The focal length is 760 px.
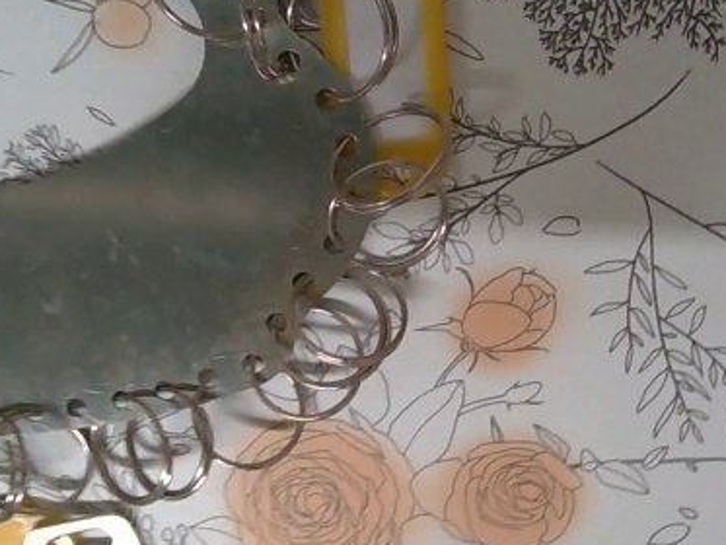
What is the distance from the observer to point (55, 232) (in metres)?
0.151

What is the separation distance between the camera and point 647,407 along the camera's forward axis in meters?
0.155

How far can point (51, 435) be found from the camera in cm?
16.0

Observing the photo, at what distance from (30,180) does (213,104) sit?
0.040 metres

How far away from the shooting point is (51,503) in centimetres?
16.3

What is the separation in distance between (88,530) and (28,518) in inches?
0.54

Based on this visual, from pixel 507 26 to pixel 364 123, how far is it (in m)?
0.031

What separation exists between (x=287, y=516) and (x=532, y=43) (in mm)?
108

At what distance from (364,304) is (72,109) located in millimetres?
68

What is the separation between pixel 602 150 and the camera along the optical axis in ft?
0.476

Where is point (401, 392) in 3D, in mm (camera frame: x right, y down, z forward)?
(8, 25, 156)

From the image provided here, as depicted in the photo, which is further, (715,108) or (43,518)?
(43,518)

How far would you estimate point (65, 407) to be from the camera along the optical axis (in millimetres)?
158

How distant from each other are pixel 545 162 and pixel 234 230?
61 mm

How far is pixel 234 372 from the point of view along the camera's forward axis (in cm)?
15.6

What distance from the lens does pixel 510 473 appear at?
159 mm

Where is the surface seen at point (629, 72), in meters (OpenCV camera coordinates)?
(0.049, -0.037, 0.142)

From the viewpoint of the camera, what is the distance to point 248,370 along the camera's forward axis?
15.6cm

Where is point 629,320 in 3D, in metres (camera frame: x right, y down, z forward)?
(0.053, 0.010, 0.151)
